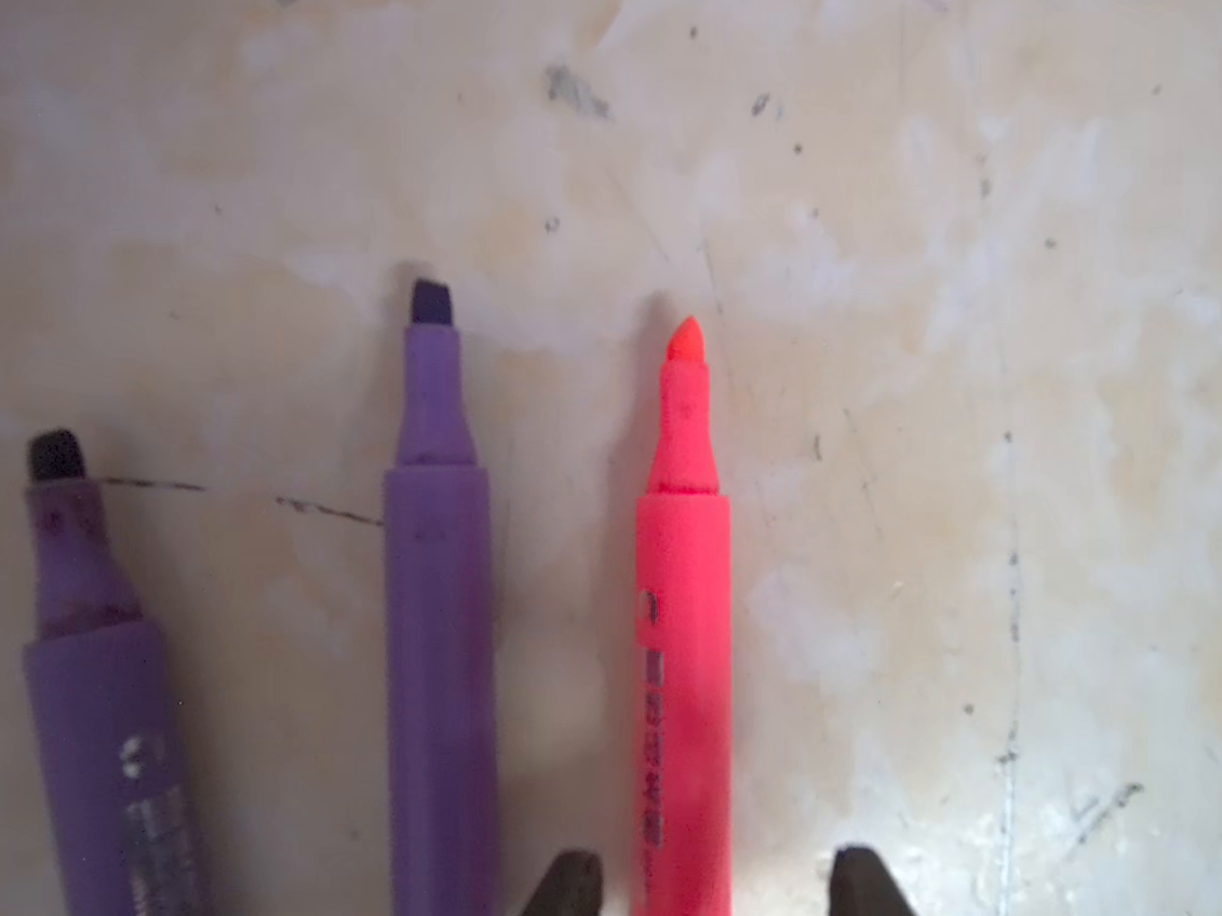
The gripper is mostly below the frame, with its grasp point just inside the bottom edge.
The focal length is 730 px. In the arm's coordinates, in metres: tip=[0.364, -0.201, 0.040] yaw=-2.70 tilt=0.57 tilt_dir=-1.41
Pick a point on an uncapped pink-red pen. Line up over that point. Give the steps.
Uncapped pink-red pen: at (679, 681)
Where the gripper would land: (693, 848)
Gap right in the picture ≈ -0.002 m
Gap up in the picture ≈ 0.023 m
Picture right, in the arm's axes = (cos(yaw), sin(yaw)) = (cos(-2.70), sin(-2.70)) = (-0.904, -0.427)
Picture up, in the arm's axes = (-sin(yaw), cos(yaw)) = (0.427, -0.904)
Move = gap right · picture right + gap up · picture up = -0.002 · (-0.904, -0.427) + 0.023 · (0.427, -0.904) = (0.012, -0.020) m
Goal = tip + move = (0.364, -0.201) + (0.012, -0.020) = (0.376, -0.221) m
Length of the move = √(0.012² + (-0.020)²) = 0.023 m
Lined up to begin with (within 0.02 m)? 0.023 ≥ 0.02, so no
